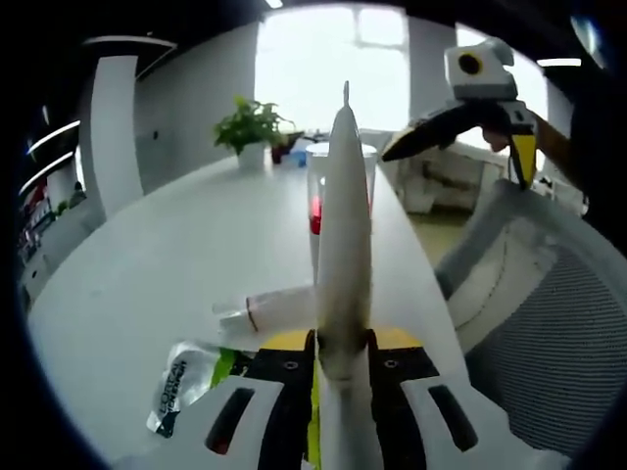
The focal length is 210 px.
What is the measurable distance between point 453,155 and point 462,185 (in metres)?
0.366

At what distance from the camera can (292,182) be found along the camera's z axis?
25.07 inches

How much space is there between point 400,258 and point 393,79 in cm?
236.9

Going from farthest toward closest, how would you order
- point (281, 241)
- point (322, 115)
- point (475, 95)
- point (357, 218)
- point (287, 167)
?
point (322, 115) → point (287, 167) → point (281, 241) → point (475, 95) → point (357, 218)

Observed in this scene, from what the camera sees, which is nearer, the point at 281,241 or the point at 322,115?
the point at 281,241

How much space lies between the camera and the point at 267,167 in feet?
2.865

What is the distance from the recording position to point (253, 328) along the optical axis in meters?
0.180

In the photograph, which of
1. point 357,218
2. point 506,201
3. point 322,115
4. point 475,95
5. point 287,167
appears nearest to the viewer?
point 357,218

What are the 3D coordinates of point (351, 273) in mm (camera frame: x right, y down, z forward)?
(7, 14, 88)

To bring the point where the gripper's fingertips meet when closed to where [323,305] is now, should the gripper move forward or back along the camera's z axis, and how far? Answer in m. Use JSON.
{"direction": "back", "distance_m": 0.028}

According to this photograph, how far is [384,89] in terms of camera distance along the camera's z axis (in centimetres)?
178.6

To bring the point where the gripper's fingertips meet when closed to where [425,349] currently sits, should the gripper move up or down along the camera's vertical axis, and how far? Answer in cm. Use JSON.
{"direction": "down", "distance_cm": 5.4}

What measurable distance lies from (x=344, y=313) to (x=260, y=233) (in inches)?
11.87

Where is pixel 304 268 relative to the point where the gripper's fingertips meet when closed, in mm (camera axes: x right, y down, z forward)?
(-37, -13, 152)

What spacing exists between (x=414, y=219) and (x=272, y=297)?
210.2cm

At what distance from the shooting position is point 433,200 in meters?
2.060

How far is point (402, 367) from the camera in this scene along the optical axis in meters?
0.068

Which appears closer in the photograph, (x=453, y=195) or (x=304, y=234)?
(x=304, y=234)

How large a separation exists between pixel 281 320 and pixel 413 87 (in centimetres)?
251.9

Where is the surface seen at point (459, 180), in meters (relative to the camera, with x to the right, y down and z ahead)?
(1.382, -0.662, 1.907)

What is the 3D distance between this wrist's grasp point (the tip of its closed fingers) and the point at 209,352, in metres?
0.137

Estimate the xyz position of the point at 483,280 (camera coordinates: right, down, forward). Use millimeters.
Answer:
(190, 50, 211)

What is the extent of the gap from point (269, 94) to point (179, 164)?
1.480 meters

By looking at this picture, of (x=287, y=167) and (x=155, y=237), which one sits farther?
(x=287, y=167)

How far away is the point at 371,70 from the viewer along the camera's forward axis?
5.505ft

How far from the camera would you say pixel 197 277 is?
9.91 inches

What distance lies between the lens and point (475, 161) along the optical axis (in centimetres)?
178.1
